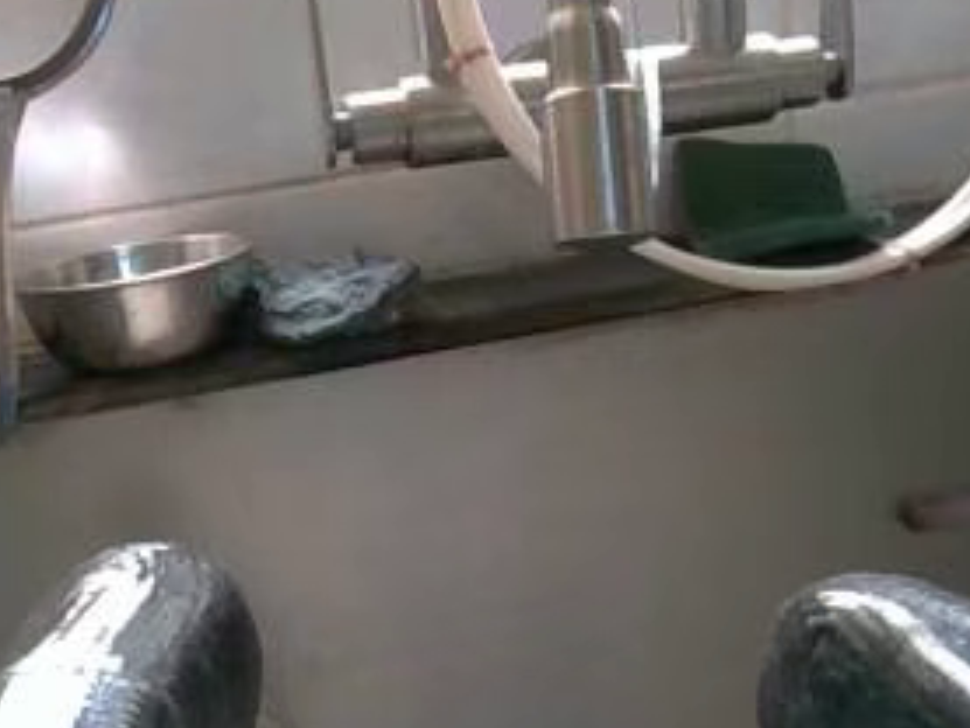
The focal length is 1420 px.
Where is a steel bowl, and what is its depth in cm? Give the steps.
Location: (127, 306)
Endpoints: (28, 318), (240, 292)
Apparent size = sqrt((240 - 28)^2 + (318 - 292)^2) = 214 px
True size ≈ 7.4 cm
Distance = focal length * true size / apparent size = 1420 * 7.4 / 214 = 49.1 cm
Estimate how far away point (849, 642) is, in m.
0.09
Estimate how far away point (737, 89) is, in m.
0.51
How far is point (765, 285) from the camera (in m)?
0.50
